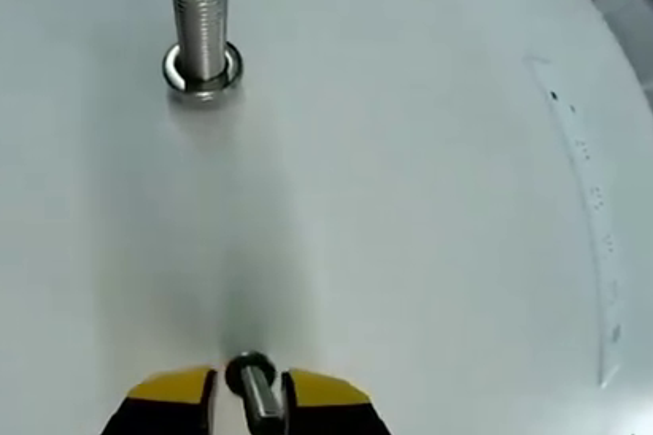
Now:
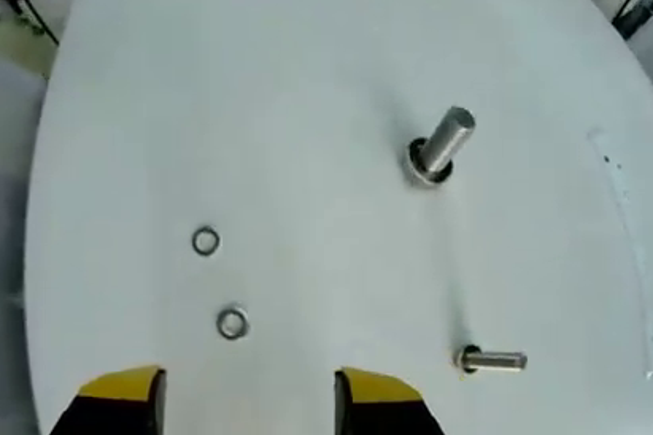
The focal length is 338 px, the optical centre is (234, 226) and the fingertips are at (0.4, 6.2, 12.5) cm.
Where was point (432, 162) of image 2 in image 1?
[203, 67]
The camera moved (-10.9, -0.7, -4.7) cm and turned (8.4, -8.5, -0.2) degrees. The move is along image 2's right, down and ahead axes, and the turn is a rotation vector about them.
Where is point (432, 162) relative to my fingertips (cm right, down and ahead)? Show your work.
Match in image 1: (203, 67)
Lens distortion: too large to triangulate
Depth by eye: about 18.0 cm
Right of the camera: about 12.2 cm
Down from the camera: about -3.9 cm
From the fingertips = (right, down, depth) - fingertips = (12.2, -3.9, 18.0) - (0.4, 6.2, 12.5) = (11.8, -10.1, 5.5) cm
Between the fingers? no
